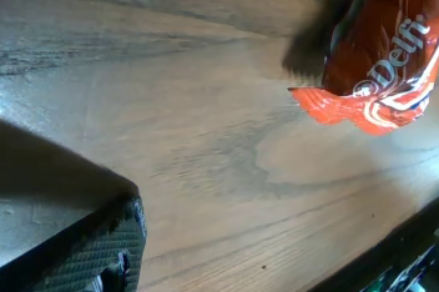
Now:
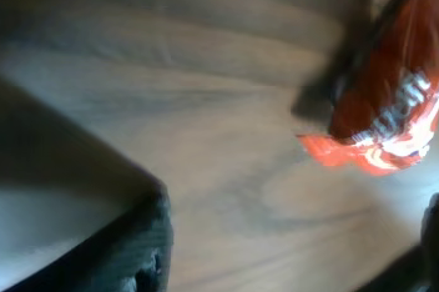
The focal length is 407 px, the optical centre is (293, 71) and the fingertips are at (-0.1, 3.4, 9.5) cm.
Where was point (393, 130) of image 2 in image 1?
[390, 79]
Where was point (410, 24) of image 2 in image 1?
out of view
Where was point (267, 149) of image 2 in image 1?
[258, 104]
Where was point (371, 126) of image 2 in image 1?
[367, 76]
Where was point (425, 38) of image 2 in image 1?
out of view
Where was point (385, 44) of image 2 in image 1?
out of view
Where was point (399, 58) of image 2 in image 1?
[396, 2]
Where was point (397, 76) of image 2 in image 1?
[394, 22]
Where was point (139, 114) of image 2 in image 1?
[109, 58]
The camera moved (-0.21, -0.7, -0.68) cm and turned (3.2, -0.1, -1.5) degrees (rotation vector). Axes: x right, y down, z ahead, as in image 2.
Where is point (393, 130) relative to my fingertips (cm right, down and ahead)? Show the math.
In image 1: (390, 79)
Lens distortion: small
With the camera's turn undone = (390, 79) rotated by (-3.2, 0.1, 1.5) degrees = (390, 104)
Parallax in y = 104 − 130 = -26 px
Pixels from centre = 104 − 71 = 33 px
Depth = (focal length × move down − pixels from centre × move ahead) / parallax = (407 × (-0.7) − 33 × (-0.68)) / (-26) = (-284.9 − (-22.44)) / (-26) = -262.46 / (-26) = 10.1 cm
Right of the camera = (x − centre x) × depth / focal length = (393 − 293) × 10.1 / 407 = 2.5 cm
Down from the camera = (y − centre y) × depth / focal length = (130 − 71) × 10.1 / 407 = 1.5 cm
Offset = (right, down, depth) − fingertips = (2.5, 1.5, 10.1) − (-0.1, 3.4, 9.5) = (2.6, -1.9, 0.6) cm
Is that point where the fingertips would close? maybe
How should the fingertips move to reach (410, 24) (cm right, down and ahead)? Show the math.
In image 1: out of view, so can't triangulate
Depth by eye ≈ 10.5 cm
Right of the camera = (x − centre x) × depth / focal length = (410 − 293) × 10.5 / 407 = 3.0 cm
Down from the camera = (y − centre y) × depth / focal length = (24 − 71) × 10.5 / 407 = -1.2 cm
Offset = (right, down, depth) − fingertips = (3.0, -1.2, 10.5) − (-0.1, 3.4, 9.5) = (3.1, -4.6, 1.0) cm
Is that point where the fingertips would close? no
